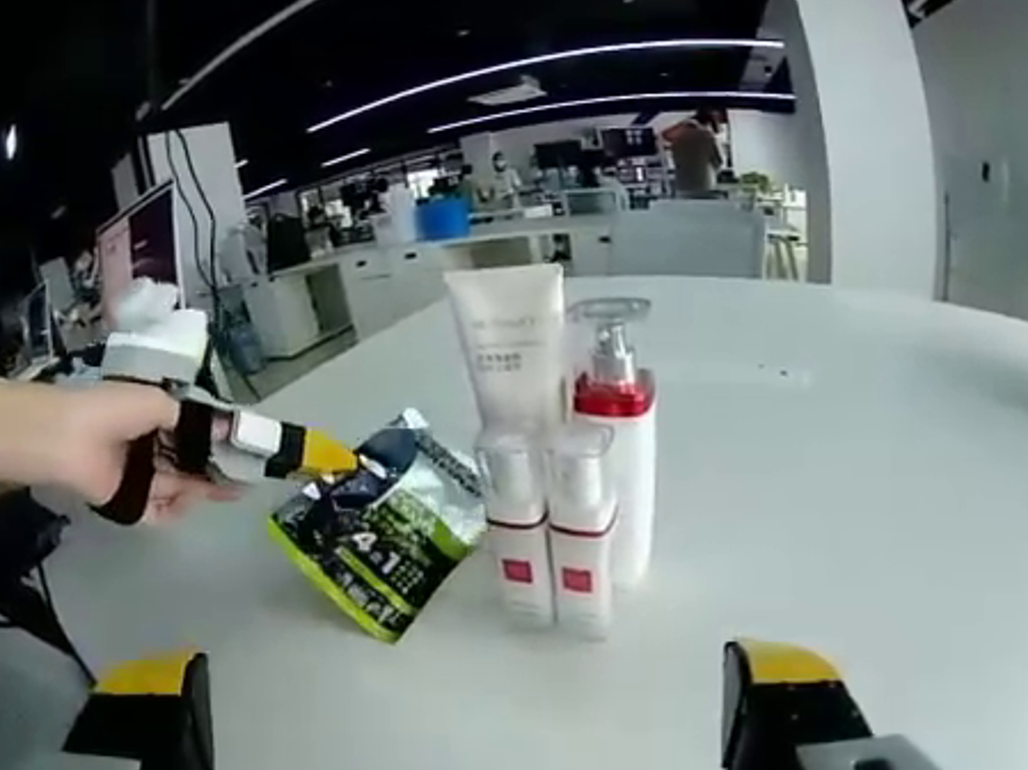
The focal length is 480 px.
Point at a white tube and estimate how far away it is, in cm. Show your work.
Pixel: (507, 308)
Endpoints: (466, 356), (562, 347)
Size in the image = sqrt((562 - 466)^2 + (356 - 347)^2) = 96 px
True size ≈ 4.9 cm
Distance = focal length * true size / size in the image = 480 * 4.9 / 96 = 24.5 cm
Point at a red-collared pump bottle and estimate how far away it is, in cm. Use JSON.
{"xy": [614, 393], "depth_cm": 21.4}
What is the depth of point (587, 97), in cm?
418.6
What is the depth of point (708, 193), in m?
3.025
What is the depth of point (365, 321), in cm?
309.5
